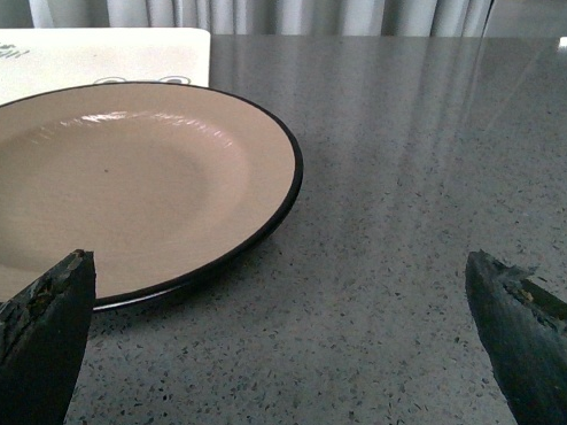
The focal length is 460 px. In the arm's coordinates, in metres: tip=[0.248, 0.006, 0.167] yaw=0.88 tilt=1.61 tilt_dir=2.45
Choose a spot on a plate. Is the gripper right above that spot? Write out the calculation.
Plate: pixel (162, 178)
Going straight down, the gripper lands: below the image
Error right in the image: about -0.057 m
Error up in the image: about 0.184 m
Image right, in the arm's axes = (cos(yaw), sin(yaw)) = (cos(0.88), sin(0.88)) = (0.637, 0.771)
Image up, in the arm's axes = (-sin(yaw), cos(yaw)) = (-0.771, 0.637)
Move = error right * image right + error up * image up = -0.057 * (0.637, 0.771) + 0.184 * (-0.771, 0.637) = (-0.178, 0.073) m
New position = tip + move = (0.248, 0.006) + (-0.178, 0.073) = (0.070, 0.079) m
Distance to move = sqrt((-0.178)^2 + 0.073^2) = 0.192 m
Lined up (within 0.02 m)? 0.192 >= 0.02, so no
